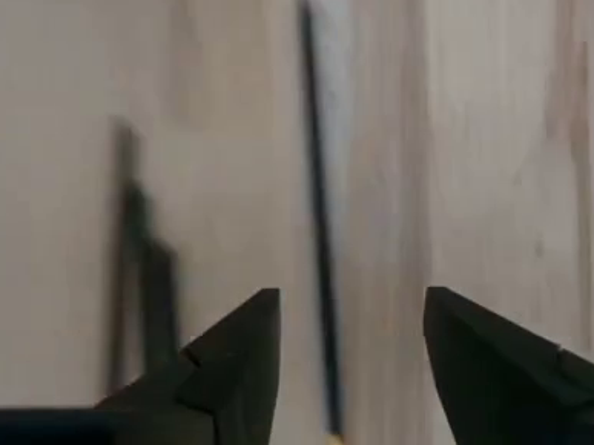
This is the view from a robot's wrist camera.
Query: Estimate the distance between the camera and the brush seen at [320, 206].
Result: 15 centimetres.
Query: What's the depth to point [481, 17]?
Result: 15 centimetres.
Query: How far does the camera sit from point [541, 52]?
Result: 15 centimetres.
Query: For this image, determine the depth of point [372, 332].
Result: 15 centimetres.
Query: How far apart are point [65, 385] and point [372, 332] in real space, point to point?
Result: 9 centimetres.
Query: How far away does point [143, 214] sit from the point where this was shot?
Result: 15 centimetres.
